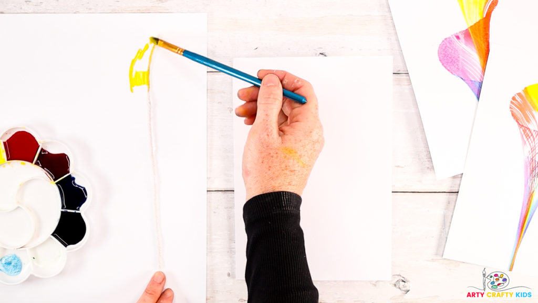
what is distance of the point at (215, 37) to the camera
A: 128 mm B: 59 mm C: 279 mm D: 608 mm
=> D
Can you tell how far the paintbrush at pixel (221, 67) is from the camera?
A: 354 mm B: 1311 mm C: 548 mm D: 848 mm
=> C
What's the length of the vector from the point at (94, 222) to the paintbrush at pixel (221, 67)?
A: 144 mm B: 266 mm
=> B
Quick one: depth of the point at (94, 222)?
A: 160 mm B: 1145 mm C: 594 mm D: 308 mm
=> C
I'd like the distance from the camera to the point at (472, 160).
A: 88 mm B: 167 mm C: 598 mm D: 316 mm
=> C
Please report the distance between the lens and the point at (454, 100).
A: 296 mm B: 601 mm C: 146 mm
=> B
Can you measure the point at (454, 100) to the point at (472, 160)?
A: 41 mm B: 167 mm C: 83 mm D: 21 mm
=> C
